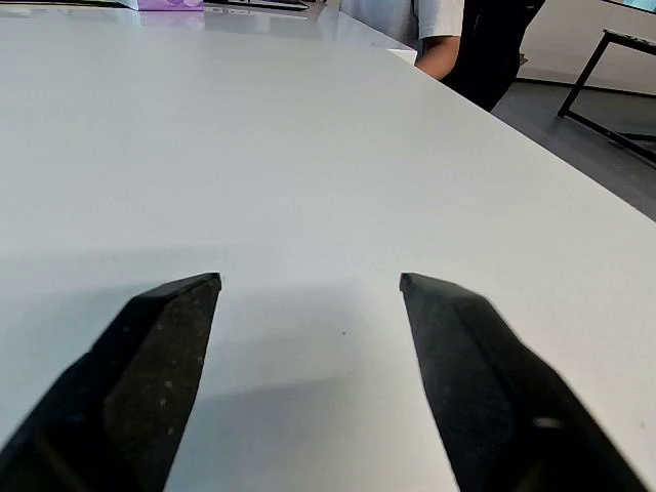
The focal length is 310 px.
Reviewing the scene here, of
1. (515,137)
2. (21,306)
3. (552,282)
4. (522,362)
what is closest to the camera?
(522,362)

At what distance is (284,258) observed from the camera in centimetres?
14.2

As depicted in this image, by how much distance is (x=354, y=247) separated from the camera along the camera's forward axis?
0.15 metres

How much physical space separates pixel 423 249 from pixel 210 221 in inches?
4.24

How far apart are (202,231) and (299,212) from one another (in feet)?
0.17

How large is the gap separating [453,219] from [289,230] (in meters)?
0.10

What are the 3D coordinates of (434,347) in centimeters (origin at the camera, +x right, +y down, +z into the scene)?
(2.8, 2.1, 7.8)

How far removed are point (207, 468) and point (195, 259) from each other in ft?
0.27

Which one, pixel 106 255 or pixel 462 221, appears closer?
pixel 106 255

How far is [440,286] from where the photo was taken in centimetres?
8.3

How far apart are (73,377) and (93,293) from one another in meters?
0.07

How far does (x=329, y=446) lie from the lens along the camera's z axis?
0.296ft

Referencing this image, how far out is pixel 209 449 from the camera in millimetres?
84

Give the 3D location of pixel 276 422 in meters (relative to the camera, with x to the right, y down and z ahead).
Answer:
(-0.014, 0.047, 0.093)

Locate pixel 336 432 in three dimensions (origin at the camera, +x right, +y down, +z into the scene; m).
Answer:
(0.004, 0.050, 0.093)

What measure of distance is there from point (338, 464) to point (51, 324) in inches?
4.07

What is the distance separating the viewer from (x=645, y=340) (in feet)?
0.44

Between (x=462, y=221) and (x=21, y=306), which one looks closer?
(x=21, y=306)

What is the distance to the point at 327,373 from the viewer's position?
0.349 feet

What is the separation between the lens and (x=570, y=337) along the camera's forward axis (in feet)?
0.43

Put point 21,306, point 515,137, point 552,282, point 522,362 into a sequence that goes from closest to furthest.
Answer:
point 522,362, point 21,306, point 552,282, point 515,137

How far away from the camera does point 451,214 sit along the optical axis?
185 mm
